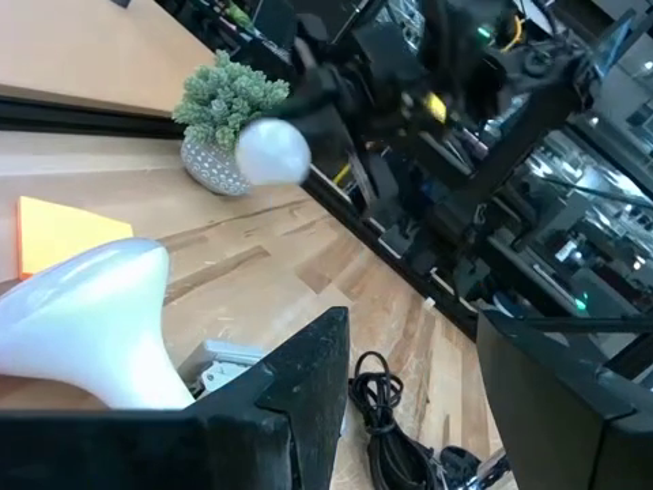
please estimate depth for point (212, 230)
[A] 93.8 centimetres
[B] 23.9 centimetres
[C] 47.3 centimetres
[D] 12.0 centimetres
[C]
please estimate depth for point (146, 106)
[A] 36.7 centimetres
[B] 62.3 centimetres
[B]
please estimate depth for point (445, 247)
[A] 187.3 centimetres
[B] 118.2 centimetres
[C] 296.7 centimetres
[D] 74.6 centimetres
[D]
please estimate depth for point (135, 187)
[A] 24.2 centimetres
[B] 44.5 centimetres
[B]
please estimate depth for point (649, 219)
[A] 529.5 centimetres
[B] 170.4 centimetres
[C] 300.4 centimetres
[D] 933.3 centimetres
[C]
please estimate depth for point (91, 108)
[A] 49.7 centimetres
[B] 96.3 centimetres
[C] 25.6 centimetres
[A]
